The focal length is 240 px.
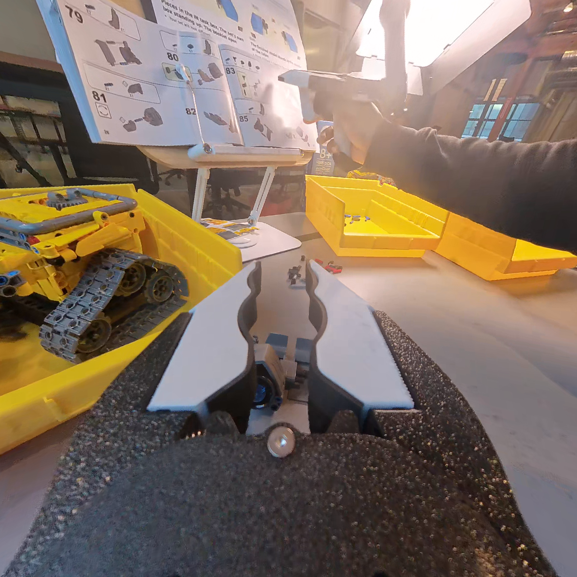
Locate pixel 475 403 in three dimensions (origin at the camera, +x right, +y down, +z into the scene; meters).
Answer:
(0.173, 0.106, 0.223)

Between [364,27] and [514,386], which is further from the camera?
[364,27]

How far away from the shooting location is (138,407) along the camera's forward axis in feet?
0.204

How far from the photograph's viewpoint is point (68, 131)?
160.8 centimetres

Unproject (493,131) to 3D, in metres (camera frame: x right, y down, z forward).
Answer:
(4.051, -3.106, 4.788)

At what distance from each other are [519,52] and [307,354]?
721.4 cm

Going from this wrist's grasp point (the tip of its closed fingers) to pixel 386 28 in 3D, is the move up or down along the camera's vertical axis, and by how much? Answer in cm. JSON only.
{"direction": "up", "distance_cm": 30.4}

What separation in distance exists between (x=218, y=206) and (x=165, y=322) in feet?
6.471

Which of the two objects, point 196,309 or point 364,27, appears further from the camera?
point 364,27

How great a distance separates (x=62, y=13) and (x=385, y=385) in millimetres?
362

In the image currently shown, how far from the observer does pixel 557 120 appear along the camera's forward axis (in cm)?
451.1

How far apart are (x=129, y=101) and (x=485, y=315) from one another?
514 mm

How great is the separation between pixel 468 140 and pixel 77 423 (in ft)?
1.686

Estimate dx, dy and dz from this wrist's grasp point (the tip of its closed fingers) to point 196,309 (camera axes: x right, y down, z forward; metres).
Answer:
(-0.036, 0.023, -0.057)

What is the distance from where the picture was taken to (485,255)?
432 mm

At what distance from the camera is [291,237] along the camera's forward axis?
51.9 centimetres

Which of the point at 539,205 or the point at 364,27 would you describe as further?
the point at 364,27

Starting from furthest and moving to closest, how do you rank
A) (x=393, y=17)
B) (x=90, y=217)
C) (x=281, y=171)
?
(x=281, y=171)
(x=393, y=17)
(x=90, y=217)

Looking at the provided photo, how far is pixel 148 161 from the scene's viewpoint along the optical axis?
6.124ft

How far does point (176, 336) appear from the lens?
0.083 meters

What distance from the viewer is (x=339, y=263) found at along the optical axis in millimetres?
445

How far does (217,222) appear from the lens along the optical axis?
55.5 centimetres

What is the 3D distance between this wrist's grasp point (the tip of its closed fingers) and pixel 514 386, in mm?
271

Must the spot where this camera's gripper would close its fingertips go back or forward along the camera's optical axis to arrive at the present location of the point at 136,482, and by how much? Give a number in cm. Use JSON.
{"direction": "back", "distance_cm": 10.7}

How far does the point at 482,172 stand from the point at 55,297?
488 millimetres

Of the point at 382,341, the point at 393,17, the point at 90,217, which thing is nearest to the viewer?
the point at 382,341

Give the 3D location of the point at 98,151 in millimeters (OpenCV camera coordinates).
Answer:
(-1359, -984, 1733)
